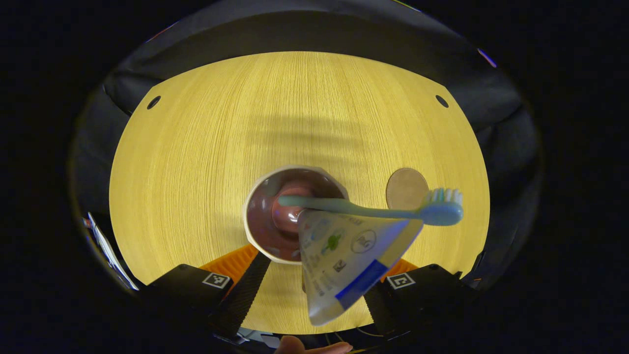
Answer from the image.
Input: Which is closest to the camera between the spot at (391, 78) and the spot at (285, 103)?
Output: The spot at (285, 103).
Input: Farther one, the spot at (253, 167) or the spot at (258, 255)?
Output: The spot at (253, 167).
Input: i need the depth for the spot at (225, 95)
Output: Approximately 253 millimeters.
Input: Find the depth of the spot at (253, 125).
Output: Approximately 246 millimeters.
Input: depth of the spot at (381, 112)
Output: Approximately 278 millimeters.
